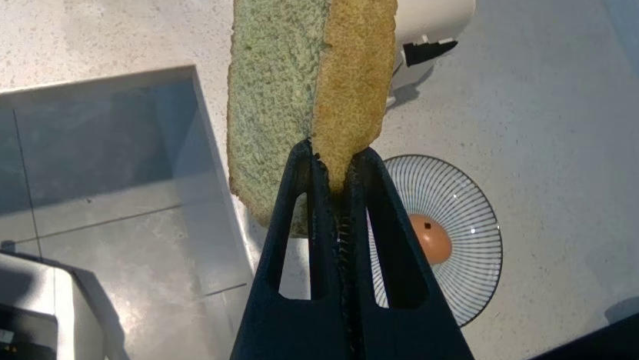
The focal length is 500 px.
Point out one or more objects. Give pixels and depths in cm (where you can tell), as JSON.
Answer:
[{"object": "egg", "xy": [428, 239]}, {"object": "bread", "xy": [313, 46], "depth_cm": 12.9}, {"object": "striped plate", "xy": [467, 239], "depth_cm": 54.9}]

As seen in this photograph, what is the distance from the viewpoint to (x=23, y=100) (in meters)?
0.460

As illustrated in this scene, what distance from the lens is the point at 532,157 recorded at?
0.624 m

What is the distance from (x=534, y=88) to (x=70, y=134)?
112.7 cm

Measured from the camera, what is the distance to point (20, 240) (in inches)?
45.73

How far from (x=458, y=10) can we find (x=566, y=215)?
32.1cm

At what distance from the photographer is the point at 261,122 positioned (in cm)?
16.4

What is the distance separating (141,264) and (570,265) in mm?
999

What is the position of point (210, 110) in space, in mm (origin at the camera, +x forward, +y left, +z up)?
(503, 114, 72)

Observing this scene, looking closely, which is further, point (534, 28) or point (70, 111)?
point (70, 111)

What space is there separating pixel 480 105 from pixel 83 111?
3.525 ft

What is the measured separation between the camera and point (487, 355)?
54.4cm

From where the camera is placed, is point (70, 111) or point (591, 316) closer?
point (591, 316)

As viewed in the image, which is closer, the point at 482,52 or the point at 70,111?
the point at 482,52

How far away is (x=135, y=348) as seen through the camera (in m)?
1.197

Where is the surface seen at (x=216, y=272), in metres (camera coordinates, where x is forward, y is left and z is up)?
(1.296, 0.276, -0.243)

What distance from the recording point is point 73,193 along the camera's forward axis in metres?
1.241

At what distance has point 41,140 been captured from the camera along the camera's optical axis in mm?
1246
